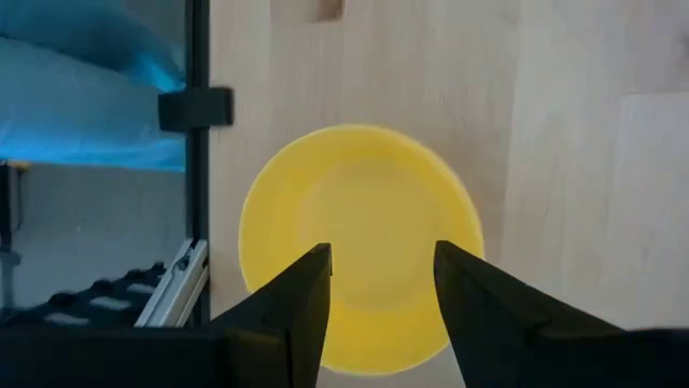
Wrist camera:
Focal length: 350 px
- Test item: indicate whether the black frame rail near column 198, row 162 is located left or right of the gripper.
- left
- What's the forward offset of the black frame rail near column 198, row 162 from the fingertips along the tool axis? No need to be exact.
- about 13 cm
